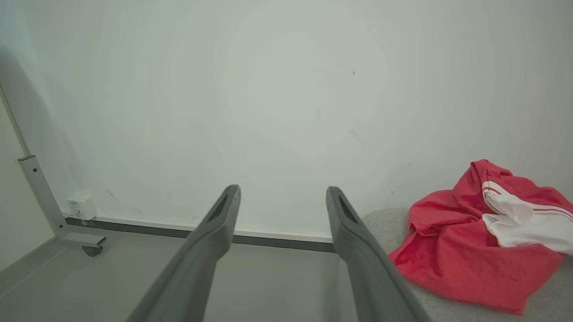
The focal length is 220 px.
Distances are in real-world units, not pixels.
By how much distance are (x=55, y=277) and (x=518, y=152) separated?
4.789 feet

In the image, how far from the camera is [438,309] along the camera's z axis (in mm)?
239

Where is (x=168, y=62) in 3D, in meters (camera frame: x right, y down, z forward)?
(-0.326, -0.326, 0.606)

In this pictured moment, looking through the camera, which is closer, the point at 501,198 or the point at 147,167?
the point at 501,198

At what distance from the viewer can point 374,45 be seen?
51.3cm

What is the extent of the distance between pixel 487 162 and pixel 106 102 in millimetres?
970

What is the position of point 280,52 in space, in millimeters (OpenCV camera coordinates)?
(-9, -322, 552)

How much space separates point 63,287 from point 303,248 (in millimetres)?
795

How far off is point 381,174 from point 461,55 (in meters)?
0.341

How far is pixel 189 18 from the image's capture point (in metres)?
0.551

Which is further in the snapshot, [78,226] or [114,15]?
[78,226]

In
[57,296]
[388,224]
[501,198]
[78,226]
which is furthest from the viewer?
[78,226]

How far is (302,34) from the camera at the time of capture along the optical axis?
0.528 meters

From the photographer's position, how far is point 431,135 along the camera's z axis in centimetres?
57.5

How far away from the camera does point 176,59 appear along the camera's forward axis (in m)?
0.598

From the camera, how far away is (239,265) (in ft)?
2.449

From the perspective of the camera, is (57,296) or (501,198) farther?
(57,296)

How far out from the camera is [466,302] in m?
0.234

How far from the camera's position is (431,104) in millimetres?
544

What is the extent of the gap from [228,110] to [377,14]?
1.455 ft

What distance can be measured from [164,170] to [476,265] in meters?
0.832

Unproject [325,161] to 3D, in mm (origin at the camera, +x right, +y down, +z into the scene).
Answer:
(121, -50, 653)

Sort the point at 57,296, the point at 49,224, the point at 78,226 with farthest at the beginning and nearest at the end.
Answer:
the point at 78,226 > the point at 49,224 > the point at 57,296
